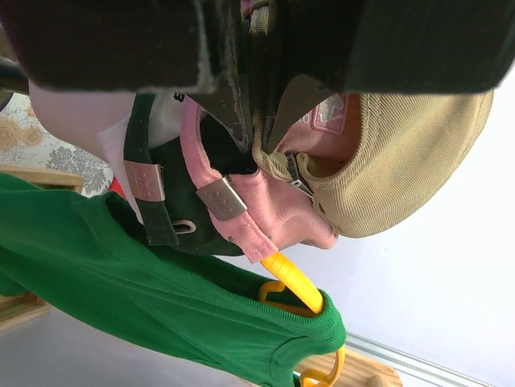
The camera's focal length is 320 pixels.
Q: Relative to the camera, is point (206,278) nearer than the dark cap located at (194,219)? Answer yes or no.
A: No.
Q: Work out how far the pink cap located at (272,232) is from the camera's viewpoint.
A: ~16.4 centimetres.
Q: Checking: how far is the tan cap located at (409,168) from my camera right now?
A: ~14.8 centimetres.
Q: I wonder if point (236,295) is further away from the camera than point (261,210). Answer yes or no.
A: Yes.
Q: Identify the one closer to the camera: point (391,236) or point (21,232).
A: Point (21,232).
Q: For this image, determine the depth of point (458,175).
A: ~66.6 centimetres.
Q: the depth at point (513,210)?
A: ~63.7 centimetres.
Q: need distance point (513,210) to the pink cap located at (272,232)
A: ~70.3 centimetres.
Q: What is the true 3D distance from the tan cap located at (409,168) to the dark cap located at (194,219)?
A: ~10.8 centimetres.
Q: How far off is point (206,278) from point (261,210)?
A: ~10.1 centimetres.
